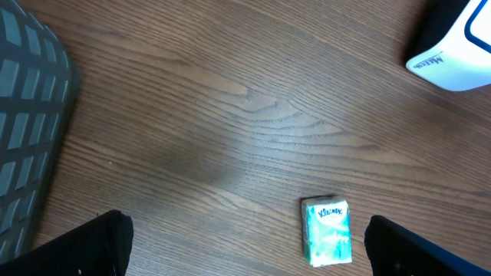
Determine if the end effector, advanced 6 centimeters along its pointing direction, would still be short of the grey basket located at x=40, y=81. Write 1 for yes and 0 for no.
1

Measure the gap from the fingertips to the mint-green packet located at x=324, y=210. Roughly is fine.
22 centimeters

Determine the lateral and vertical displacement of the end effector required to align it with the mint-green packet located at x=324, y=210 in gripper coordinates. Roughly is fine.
9 centimeters to the right and 13 centimeters down

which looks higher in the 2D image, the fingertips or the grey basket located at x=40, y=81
the grey basket located at x=40, y=81

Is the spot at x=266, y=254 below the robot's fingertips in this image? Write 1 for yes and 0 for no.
1

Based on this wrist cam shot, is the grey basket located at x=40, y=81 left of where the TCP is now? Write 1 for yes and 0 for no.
1

